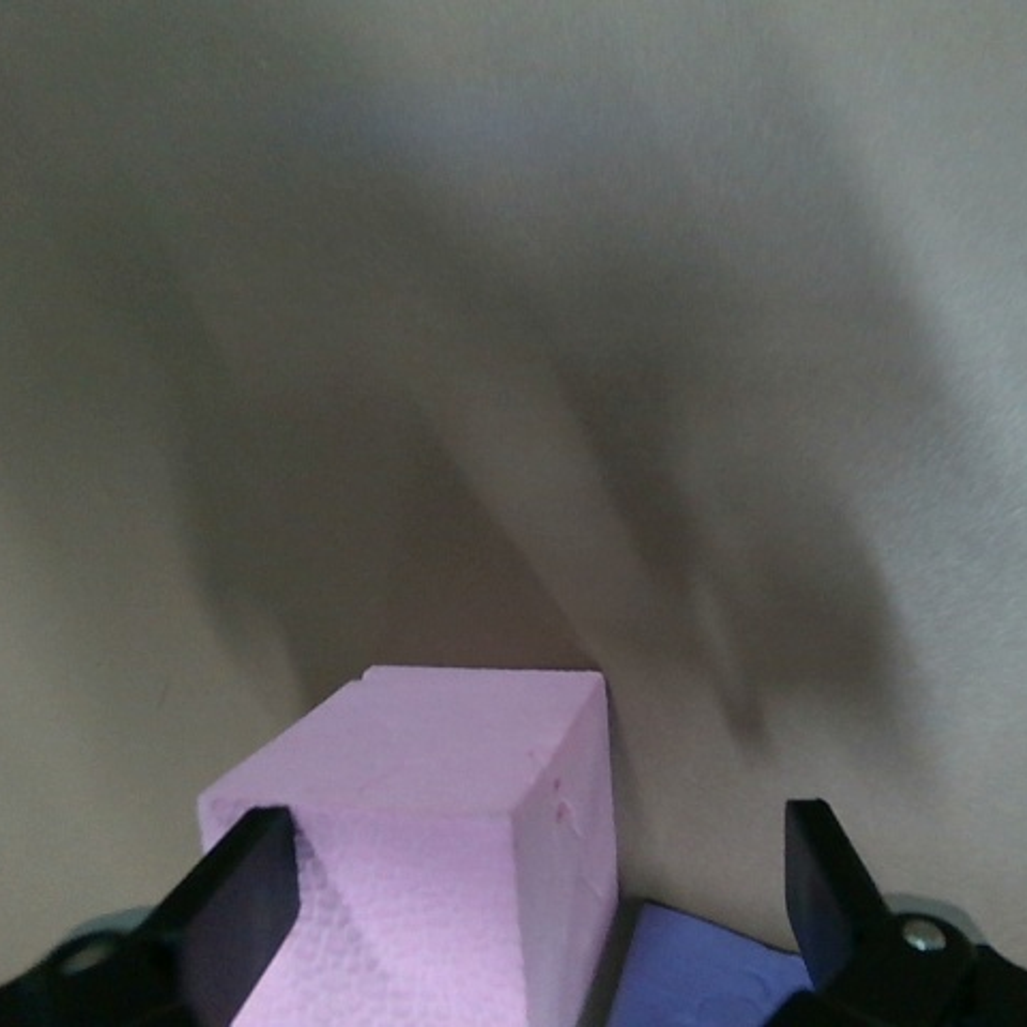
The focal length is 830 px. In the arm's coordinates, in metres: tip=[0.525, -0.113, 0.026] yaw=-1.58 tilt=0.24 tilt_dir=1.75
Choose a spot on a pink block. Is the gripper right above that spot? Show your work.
Pink block: at (448, 792)
Spot straight below the gripper: (543, 818)
Offset right in the picture ≈ -0.008 m
Offset up in the picture ≈ 0.017 m
Picture right, in the arm's axes = (cos(yaw), sin(yaw)) = (cos(-1.58), sin(-1.58)) = (-0.009, -1.000)
Picture up, in the arm's axes = (-sin(yaw), cos(yaw)) = (1.000, -0.009)
Move = offset right × picture right + offset up × picture up = -0.008 × (-0.009, -1.000) + 0.017 × (1.000, -0.009) = (0.017, 0.008) m
Goal = tip + move = (0.525, -0.113) + (0.017, 0.008) = (0.542, -0.105) m
Distance to move = √(0.017² + 0.008²) = 0.019 m
Lined up (within 0.02 m)? 0.019 < 0.02, so yes
